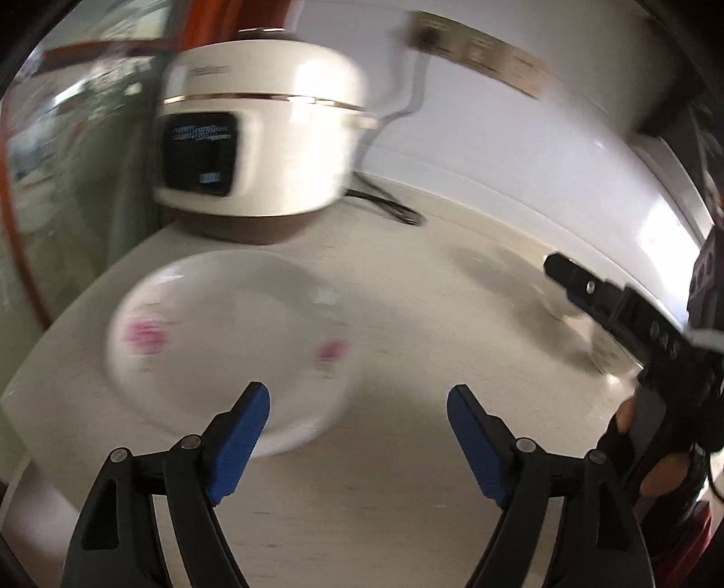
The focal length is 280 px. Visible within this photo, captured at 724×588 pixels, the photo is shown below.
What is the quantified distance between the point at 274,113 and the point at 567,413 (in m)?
0.373

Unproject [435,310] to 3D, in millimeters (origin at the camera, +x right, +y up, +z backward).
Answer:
(77, 0, -266)

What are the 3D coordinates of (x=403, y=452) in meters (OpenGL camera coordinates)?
(0.028, -0.085, -0.150)

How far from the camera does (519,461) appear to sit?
6.1cm

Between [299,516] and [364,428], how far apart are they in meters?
0.067

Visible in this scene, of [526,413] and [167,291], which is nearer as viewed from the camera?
[167,291]

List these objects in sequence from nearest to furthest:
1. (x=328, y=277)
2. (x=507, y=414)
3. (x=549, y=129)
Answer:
(x=507, y=414), (x=328, y=277), (x=549, y=129)

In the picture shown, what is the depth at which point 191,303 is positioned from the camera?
16.5cm

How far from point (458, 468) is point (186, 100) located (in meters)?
0.350

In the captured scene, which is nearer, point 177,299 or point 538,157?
point 177,299

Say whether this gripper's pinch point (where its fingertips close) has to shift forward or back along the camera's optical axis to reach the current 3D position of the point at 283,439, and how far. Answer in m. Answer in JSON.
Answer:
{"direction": "back", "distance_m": 0.019}

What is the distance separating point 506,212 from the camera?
46.3cm

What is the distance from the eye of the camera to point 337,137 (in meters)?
0.237

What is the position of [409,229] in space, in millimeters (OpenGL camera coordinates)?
(79, 123, -406)

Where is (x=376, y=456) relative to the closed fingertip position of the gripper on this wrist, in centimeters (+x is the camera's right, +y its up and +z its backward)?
(1.1, -5.0, -1.5)

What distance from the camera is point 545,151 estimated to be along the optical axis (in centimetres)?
36.7

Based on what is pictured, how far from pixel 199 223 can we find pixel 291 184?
0.101 metres

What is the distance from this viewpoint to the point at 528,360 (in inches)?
9.59

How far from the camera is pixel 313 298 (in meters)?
0.185

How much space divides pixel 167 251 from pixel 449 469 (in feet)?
1.018

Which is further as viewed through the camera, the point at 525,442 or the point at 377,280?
the point at 377,280

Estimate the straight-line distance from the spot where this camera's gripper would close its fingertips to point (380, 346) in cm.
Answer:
8.5

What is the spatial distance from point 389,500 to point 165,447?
12.7cm

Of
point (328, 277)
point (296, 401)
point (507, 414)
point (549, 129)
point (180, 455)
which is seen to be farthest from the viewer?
point (549, 129)

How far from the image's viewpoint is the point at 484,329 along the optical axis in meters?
0.263

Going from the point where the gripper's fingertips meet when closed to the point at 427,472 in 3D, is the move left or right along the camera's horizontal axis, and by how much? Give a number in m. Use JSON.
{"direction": "right", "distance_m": 0.043}

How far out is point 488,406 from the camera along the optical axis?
0.190m
